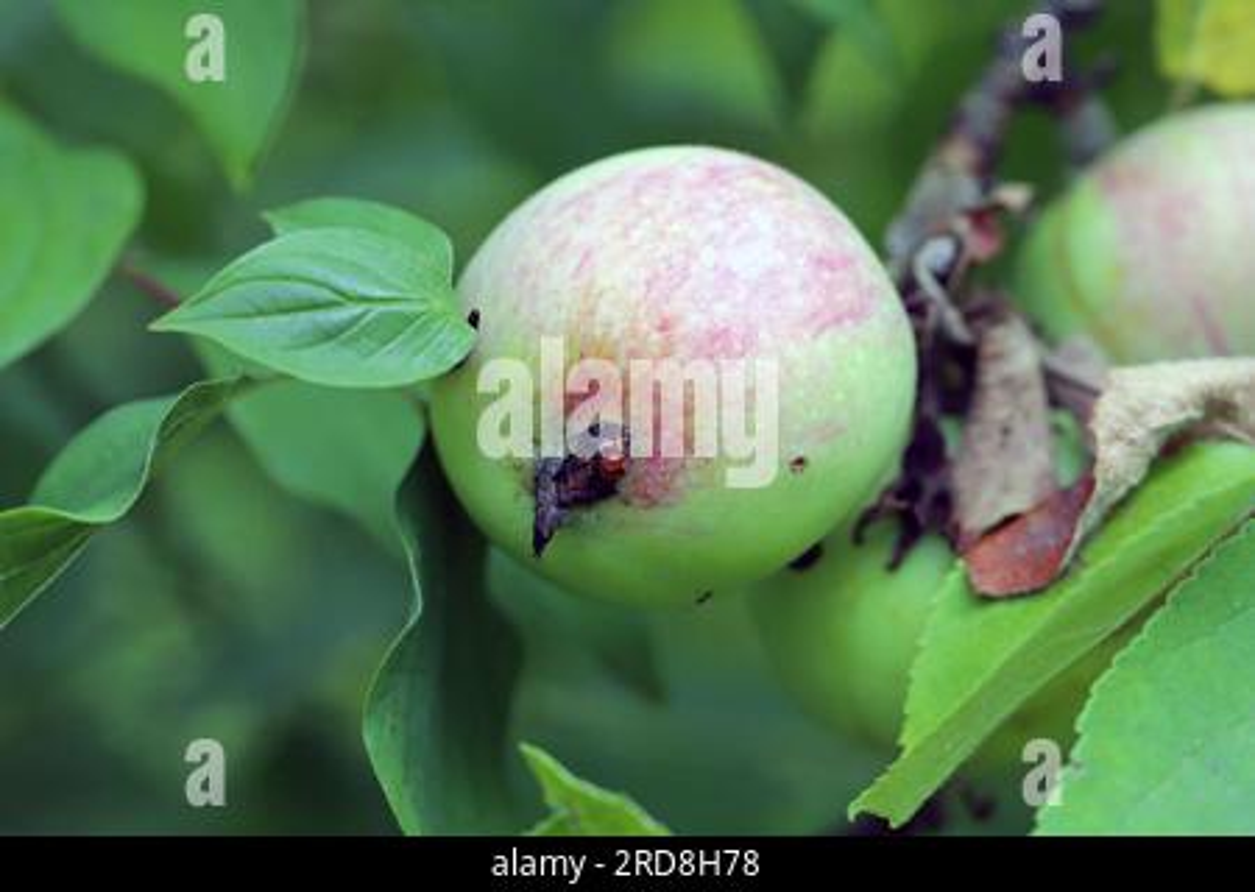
Compare the depth of the spot at pixel (623,628) and the green leaf at (444,678); which is closer to the camera?
Answer: The green leaf at (444,678)
Given the spot at pixel (20,380) and the spot at pixel (458,305), return the one farther from the camera.
Answer: The spot at pixel (20,380)
depth of the curled dry leaf at (1002,430)
Answer: 49.1 cm
